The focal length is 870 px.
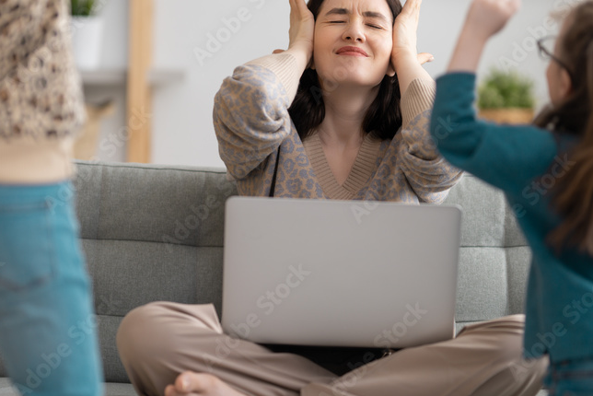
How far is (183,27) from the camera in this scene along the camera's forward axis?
10.2 feet

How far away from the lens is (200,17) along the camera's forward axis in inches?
122

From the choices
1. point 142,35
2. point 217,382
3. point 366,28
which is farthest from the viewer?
point 142,35

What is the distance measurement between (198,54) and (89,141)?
19.2 inches

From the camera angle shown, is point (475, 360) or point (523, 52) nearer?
point (475, 360)

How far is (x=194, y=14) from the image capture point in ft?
10.1

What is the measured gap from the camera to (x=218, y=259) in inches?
67.4

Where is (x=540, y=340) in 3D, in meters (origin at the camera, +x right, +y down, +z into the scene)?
(0.32, 0.19, 1.16)

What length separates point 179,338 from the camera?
139 cm

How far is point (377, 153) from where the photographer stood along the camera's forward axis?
5.56 ft

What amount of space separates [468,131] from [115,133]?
2151mm

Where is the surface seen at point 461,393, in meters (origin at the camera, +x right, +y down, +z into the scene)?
(0.26, 0.30, 1.36)

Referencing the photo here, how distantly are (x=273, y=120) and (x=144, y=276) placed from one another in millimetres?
425

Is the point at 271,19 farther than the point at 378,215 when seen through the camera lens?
Yes

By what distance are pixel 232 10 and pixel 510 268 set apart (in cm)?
169

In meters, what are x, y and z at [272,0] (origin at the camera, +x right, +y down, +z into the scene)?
(-0.09, -0.70, 3.08)

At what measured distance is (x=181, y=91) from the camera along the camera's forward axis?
3.12 m

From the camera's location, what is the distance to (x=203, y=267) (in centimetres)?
171

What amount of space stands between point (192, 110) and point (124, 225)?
1.46m

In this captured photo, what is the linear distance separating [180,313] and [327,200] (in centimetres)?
32

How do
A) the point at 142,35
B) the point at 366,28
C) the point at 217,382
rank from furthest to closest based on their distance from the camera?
the point at 142,35, the point at 366,28, the point at 217,382

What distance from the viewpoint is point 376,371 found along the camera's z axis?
4.55 ft
